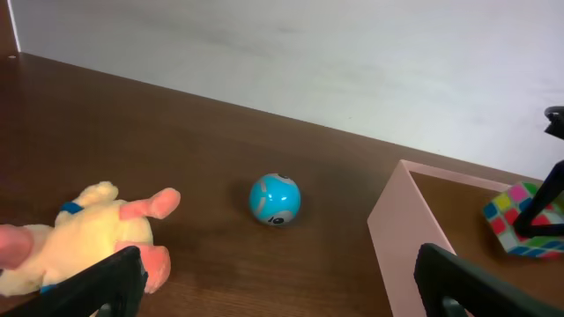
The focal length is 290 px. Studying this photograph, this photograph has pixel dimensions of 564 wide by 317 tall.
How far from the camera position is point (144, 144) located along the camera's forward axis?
16.38 inches

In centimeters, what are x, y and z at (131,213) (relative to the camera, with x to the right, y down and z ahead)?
(-12.1, 4.4, 22.8)

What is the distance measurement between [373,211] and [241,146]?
230 millimetres

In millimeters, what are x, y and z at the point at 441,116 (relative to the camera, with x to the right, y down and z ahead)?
(337, -91, 606)

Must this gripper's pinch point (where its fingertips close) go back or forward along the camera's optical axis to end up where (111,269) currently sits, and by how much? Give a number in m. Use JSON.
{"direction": "back", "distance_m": 0.017}

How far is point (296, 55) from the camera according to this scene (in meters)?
0.558

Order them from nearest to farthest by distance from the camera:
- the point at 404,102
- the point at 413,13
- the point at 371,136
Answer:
the point at 413,13 → the point at 404,102 → the point at 371,136

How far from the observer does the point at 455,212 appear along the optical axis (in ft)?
1.165

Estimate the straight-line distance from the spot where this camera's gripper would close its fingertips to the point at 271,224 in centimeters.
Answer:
23.3

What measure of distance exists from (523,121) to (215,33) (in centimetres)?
66.3

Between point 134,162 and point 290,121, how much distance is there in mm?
322

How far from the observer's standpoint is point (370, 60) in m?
0.556

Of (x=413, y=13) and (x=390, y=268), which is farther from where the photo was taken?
(x=413, y=13)

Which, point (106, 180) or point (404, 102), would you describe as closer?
point (106, 180)

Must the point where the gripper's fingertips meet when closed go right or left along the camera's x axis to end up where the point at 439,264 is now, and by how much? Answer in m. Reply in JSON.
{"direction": "right", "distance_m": 0.046}

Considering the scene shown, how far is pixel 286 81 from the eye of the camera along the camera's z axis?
0.584m

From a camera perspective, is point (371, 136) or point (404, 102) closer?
point (404, 102)

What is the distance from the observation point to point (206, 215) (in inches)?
13.05

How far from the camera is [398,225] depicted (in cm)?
30.6

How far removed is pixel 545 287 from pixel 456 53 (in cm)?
41.9

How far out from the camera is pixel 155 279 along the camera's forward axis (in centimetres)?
20.1

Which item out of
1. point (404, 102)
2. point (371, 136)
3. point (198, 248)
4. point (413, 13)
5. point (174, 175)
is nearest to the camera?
point (198, 248)

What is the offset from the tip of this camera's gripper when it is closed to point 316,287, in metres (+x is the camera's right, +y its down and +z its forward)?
(0.034, 0.095, 0.190)

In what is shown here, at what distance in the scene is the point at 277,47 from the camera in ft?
1.813

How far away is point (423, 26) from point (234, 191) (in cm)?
45.5

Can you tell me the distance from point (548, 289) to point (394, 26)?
1.476 ft

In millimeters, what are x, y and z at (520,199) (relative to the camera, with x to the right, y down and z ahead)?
(249, 42, 297)
